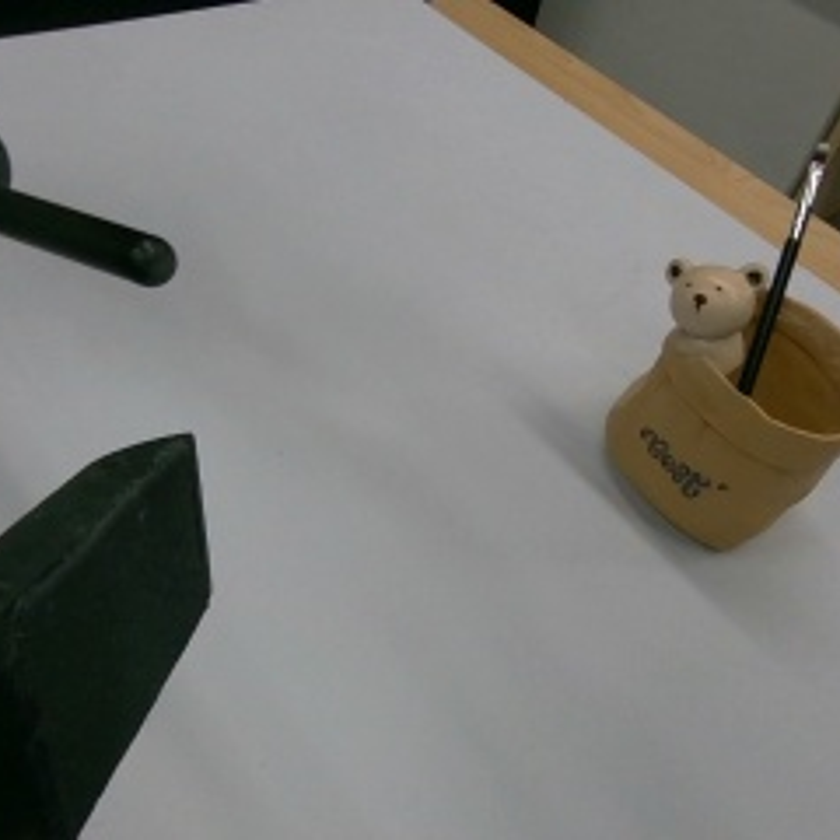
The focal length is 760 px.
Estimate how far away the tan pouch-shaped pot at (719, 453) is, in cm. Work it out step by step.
Physical size ≈ 9.6 cm
Edges: (650, 503), (828, 324)
Size in pixels = sqrt((828 - 650)^2 + (503 - 324)^2) = 252 px
Depth = focal length * physical size / size in pixels = 760 * 9.6 / 252 = 29.0 cm
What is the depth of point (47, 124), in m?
0.412
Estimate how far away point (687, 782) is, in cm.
24.6
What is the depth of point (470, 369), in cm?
34.9
